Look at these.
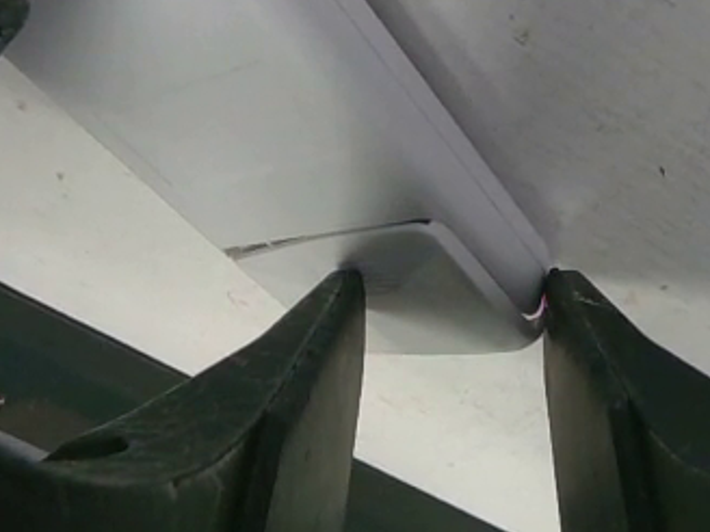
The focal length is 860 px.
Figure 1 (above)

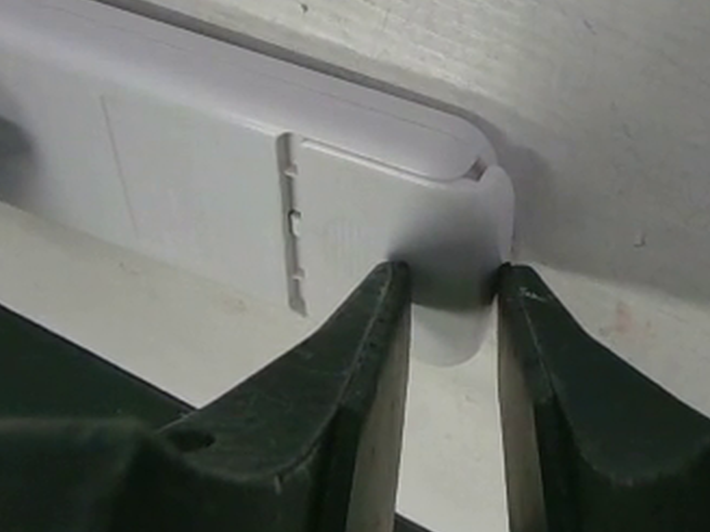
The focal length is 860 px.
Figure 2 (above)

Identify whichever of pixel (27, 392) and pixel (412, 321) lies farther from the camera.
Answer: pixel (27, 392)
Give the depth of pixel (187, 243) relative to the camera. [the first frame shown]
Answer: 19.7 centimetres
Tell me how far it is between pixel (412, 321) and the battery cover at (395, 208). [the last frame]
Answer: 2.8 centimetres
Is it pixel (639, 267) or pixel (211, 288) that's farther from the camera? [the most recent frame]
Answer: pixel (211, 288)
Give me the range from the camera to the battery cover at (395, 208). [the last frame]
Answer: 13.8 centimetres
